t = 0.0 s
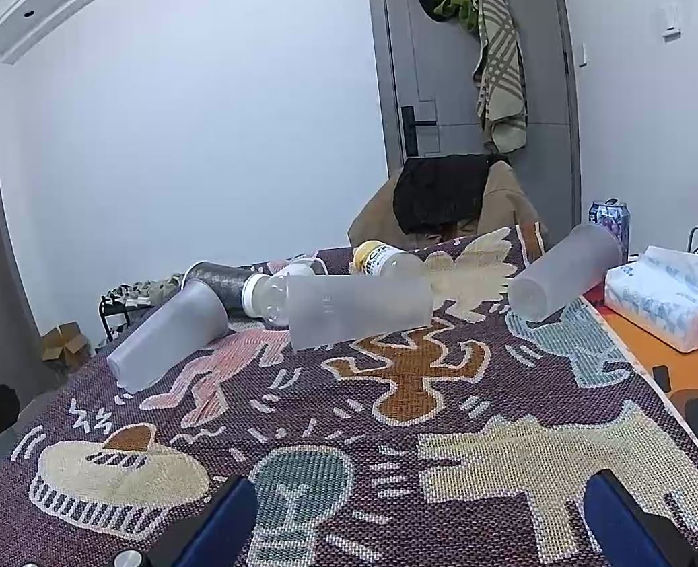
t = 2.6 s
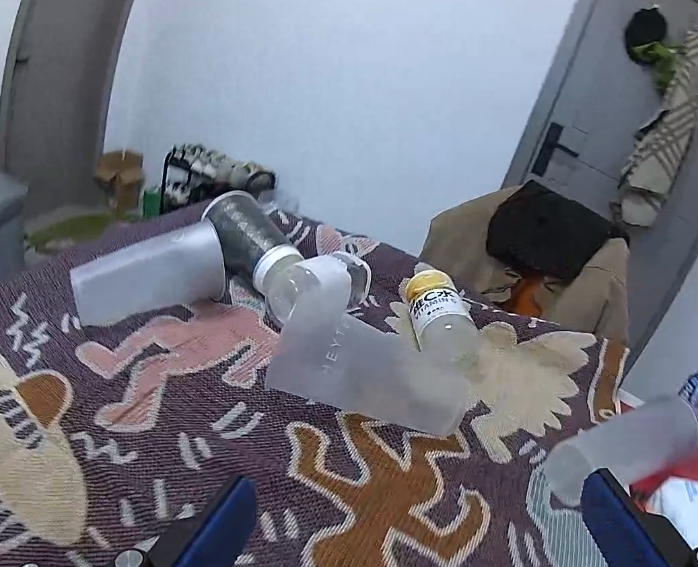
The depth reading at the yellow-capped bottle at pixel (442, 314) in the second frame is 408 mm.
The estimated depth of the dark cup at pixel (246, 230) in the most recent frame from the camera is 463 mm.
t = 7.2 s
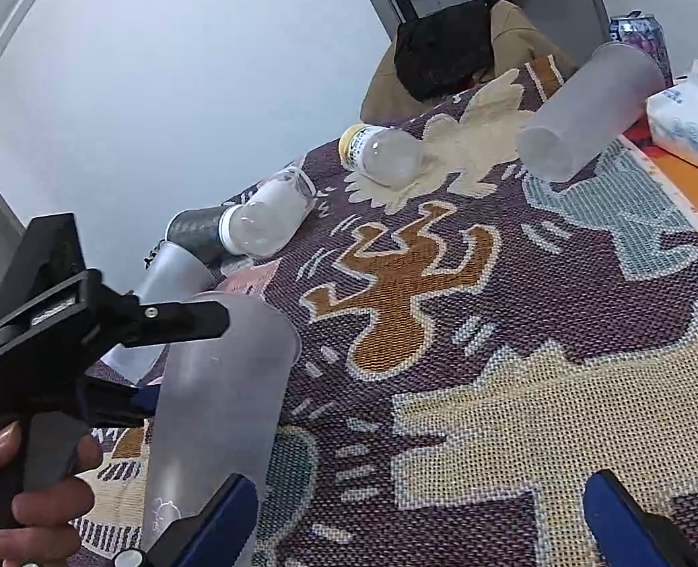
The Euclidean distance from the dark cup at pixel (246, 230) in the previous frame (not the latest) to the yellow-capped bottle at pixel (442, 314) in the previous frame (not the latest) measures 237 mm.
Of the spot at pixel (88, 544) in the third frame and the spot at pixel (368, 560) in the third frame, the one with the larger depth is the spot at pixel (88, 544) in the third frame.
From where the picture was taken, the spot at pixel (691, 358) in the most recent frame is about 134 mm away.
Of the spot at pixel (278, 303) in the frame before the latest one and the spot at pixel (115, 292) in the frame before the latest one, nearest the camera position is the spot at pixel (115, 292) in the frame before the latest one.
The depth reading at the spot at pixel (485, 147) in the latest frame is 416 mm.
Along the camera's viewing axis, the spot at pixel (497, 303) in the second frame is 979 mm out.
